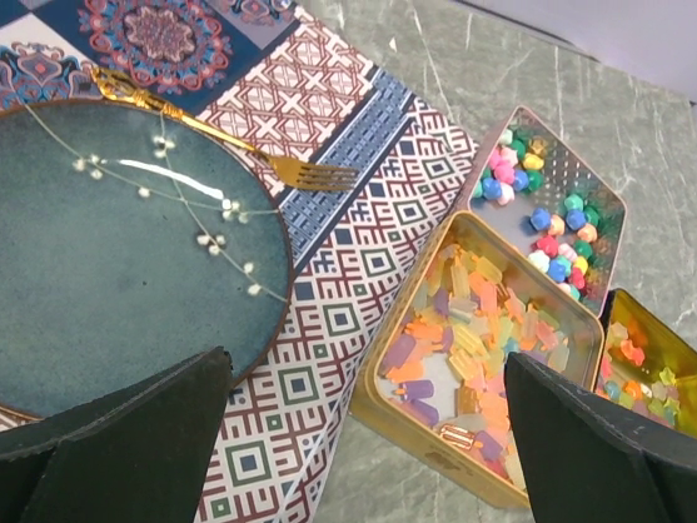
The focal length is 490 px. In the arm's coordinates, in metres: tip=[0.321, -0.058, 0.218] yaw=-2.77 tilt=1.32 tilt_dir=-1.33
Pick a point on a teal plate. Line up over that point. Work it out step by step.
Teal plate: pixel (108, 293)
Going straight down, the gripper lands at: (231, 438)
Error right in the image ≈ -0.089 m
Error up in the image ≈ 0.079 m
Image right, in the arm's axes = (cos(yaw), sin(yaw)) = (cos(-2.77), sin(-2.77)) = (-0.932, -0.363)
Image up, in the arm's axes = (-sin(yaw), cos(yaw)) = (0.363, -0.932)
Move = error right × image right + error up × image up = -0.089 × (-0.932, -0.363) + 0.079 × (0.363, -0.932) = (0.112, -0.041) m
New position = tip + move = (0.321, -0.058) + (0.112, -0.041) = (0.433, -0.099) m
Length of the move = √(0.112² + (-0.041)²) = 0.119 m
Already lined up (within 0.02 m)? 0.119 ≥ 0.02, so no
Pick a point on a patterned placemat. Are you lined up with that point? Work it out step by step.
Patterned placemat: pixel (264, 74)
Going straight down, the gripper lands at: (231, 438)
Error right in the image ≈ -0.017 m, ignoring height (the point only appears right of the landing spot because of the viewpoint)
Error up in the image ≈ 0.298 m
Image right, in the arm's axes = (cos(yaw), sin(yaw)) = (cos(-2.77), sin(-2.77)) = (-0.932, -0.363)
Image up, in the arm's axes = (-sin(yaw), cos(yaw)) = (0.363, -0.932)
Move = error right × image right + error up × image up = -0.017 × (-0.932, -0.363) + 0.298 × (0.363, -0.932) = (0.124, -0.272) m
New position = tip + move = (0.321, -0.058) + (0.124, -0.272) = (0.445, -0.330) m
Length of the move = √(0.124² + (-0.272)²) = 0.299 m
Lined up (within 0.02 m)? 0.299 ≥ 0.02, so no
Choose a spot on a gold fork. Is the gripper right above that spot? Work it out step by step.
Gold fork: pixel (117, 86)
Going straight down, the gripper lands at: (231, 438)
Error right in the image ≈ -0.117 m
Error up in the image ≈ 0.234 m
Image right, in the arm's axes = (cos(yaw), sin(yaw)) = (cos(-2.77), sin(-2.77)) = (-0.932, -0.363)
Image up, in the arm's axes = (-sin(yaw), cos(yaw)) = (0.363, -0.932)
Move = error right × image right + error up × image up = -0.117 × (-0.932, -0.363) + 0.234 × (0.363, -0.932) = (0.194, -0.176) m
New position = tip + move = (0.321, -0.058) + (0.194, -0.176) = (0.515, -0.234) m
Length of the move = √(0.194² + (-0.176)²) = 0.262 m
Lined up (within 0.02 m)? 0.262 ≥ 0.02, so no
